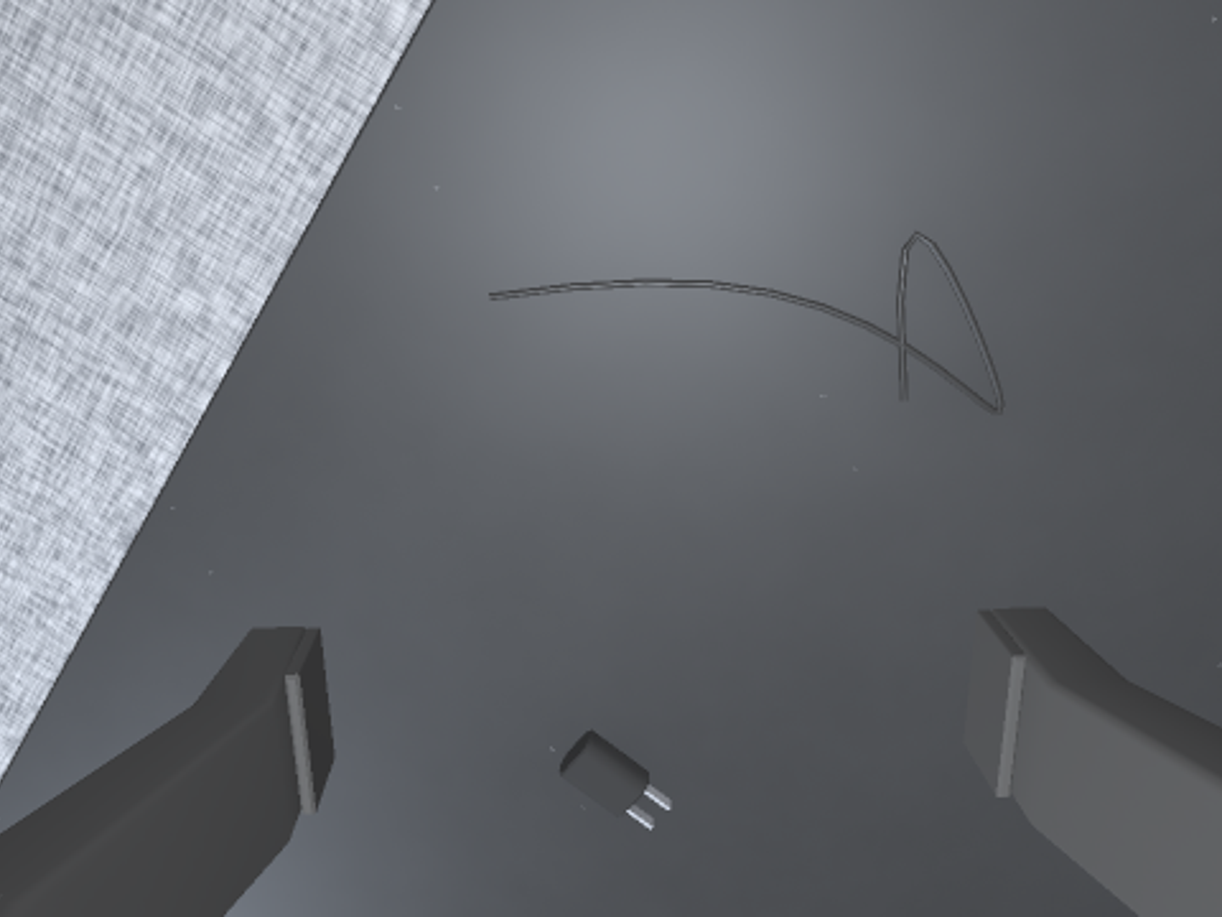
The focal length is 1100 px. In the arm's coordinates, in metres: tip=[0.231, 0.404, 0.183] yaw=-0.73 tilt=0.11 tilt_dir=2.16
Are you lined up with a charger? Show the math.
Charger: at (609, 778)
Where the gripper would land: (675, 334)
Offset right in the picture ≈ -0.028 m
Offset up in the picture ≈ -0.190 m
Picture right, in the arm's axes = (cos(yaw), sin(yaw)) = (cos(-0.73), sin(-0.73)) = (0.745, -0.667)
Picture up, in the arm's axes = (-sin(yaw), cos(yaw)) = (0.667, 0.745)
Move = offset right × picture right + offset up × picture up = -0.028 × (0.745, -0.667) + (-0.190) × (0.667, 0.745) = (-0.148, -0.123) m
Target = tip + move = (0.231, 0.404) + (-0.148, -0.123) = (0.083, 0.281) m
Distance to move = √((-0.148)² + (-0.123)²) = 0.192 m
Lined up (within 0.02 m)? 0.192 ≥ 0.02, so no
